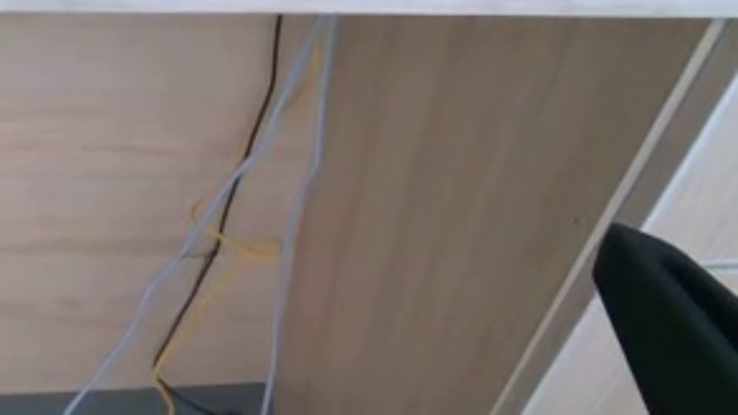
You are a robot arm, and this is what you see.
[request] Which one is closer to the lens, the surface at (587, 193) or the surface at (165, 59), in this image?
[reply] surface at (587, 193)
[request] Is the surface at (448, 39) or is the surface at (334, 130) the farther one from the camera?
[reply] surface at (334, 130)
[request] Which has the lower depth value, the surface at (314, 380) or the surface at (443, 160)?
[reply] surface at (443, 160)
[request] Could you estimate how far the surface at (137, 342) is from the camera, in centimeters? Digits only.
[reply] 112.3
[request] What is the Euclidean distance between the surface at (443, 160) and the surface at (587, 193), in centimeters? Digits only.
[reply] 18.2
